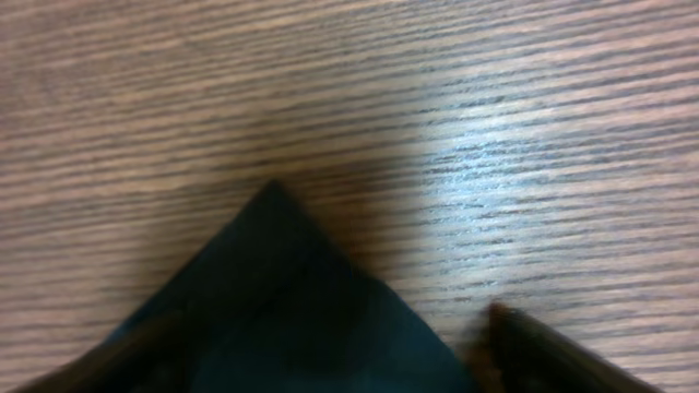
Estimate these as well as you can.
does the tool need to go right to center on the fabric near 307,329
Answer:
No
depth from camera for the fabric near 307,329
Use inches. Round it.
Answer:
Roughly 4 in
